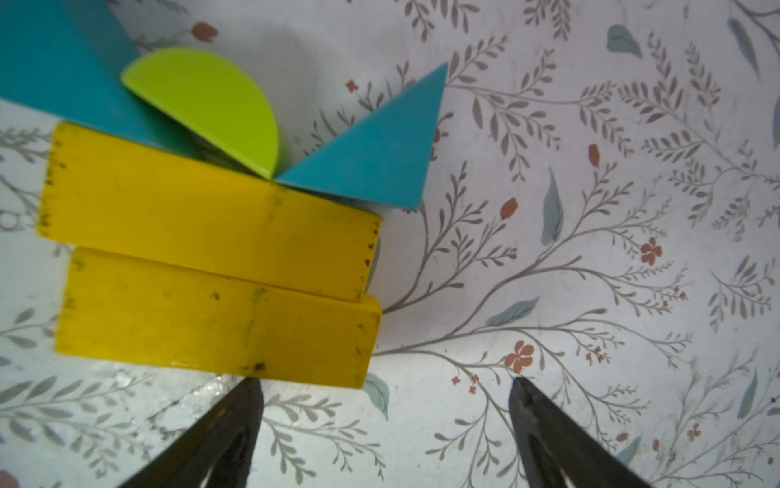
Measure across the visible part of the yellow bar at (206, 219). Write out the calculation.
Actual size ≈ 2.9 cm
Opposite edges: (193, 268), (221, 168)
Size in the image = √((221 − 193)² + (268 − 168)²) = 104 px
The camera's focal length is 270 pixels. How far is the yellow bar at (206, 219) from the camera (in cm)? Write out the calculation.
Depth = focal length × actual size ÷ size in the image = 270 × 2.9 ÷ 104 = 7.5 cm
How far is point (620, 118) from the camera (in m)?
0.130
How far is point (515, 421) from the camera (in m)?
0.094
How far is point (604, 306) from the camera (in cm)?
14.4
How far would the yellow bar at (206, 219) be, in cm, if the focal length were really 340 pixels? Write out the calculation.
Depth = focal length × actual size ÷ size in the image = 340 × 2.9 ÷ 104 = 9.5 cm
